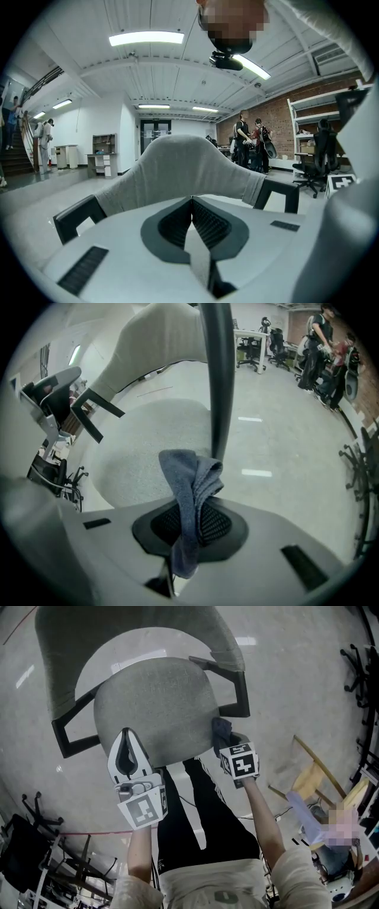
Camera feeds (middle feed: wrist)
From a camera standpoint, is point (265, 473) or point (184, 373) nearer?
point (265, 473)

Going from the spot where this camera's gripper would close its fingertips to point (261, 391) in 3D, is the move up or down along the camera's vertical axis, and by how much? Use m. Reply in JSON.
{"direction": "up", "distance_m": 0.823}

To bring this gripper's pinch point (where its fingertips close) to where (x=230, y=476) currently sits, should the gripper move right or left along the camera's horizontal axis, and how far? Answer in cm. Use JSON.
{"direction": "right", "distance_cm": 25.2}

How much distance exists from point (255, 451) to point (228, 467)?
232mm

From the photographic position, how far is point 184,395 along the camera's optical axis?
3.721 feet

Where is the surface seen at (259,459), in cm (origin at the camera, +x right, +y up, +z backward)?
(46.5, -5.8, -52.0)

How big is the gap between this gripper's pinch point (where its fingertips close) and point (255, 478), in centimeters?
56.3

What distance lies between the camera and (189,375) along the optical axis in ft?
5.04

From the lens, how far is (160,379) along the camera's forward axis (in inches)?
71.41

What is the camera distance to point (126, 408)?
1.46m

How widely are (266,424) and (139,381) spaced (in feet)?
12.16

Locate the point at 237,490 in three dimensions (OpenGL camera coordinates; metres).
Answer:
(0.274, -0.239, -0.474)

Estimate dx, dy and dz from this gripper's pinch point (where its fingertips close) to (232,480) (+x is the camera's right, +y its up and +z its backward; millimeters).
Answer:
(259, -131, -400)

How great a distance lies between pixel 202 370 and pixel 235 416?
172.3cm

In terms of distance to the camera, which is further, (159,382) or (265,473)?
(159,382)

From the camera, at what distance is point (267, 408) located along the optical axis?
2.300 feet

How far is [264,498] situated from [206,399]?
111.2cm

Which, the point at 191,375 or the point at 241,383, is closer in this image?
the point at 241,383

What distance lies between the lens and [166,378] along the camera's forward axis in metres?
1.74

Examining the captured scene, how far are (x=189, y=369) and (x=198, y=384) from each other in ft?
3.84

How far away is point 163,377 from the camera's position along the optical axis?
183.1 cm

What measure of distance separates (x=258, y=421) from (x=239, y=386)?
0.71 m

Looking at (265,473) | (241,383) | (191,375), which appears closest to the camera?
(265,473)

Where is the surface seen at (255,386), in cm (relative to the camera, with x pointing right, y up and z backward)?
(87.8, 89.1, -91.6)

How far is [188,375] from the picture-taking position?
155.2cm

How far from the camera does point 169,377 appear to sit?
5.559ft

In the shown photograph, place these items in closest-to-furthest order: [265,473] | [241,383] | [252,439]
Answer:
[265,473], [252,439], [241,383]
